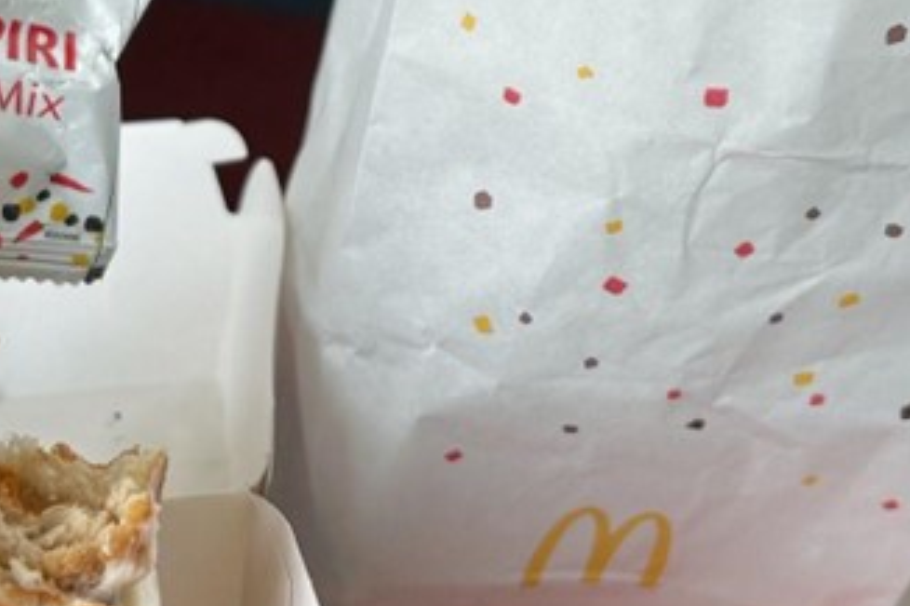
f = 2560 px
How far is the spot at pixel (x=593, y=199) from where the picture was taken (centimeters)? About 38.8 centimeters.
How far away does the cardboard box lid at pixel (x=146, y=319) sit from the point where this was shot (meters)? Estimated at 0.467 meters.
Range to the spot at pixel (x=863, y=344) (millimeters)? 404 millimeters or so.
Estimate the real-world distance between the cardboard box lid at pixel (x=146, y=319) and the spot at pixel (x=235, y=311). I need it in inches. It's about 0.7 inches.
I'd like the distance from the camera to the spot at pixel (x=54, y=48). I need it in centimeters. Close to 37.2 centimeters.
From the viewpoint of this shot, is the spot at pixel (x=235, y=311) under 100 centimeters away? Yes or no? Yes.
